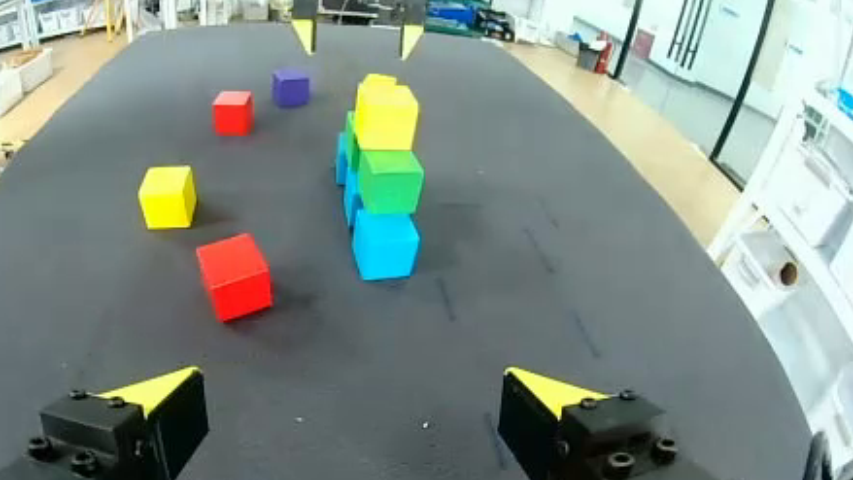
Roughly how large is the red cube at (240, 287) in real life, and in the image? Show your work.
Real size ≈ 4.1 cm
Edges: (226, 240), (249, 316)
Apparent size = sqrt((249 - 226)^2 + (316 - 240)^2) = 79 px
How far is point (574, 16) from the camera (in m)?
4.029
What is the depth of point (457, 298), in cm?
23.5
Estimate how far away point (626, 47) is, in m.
3.493
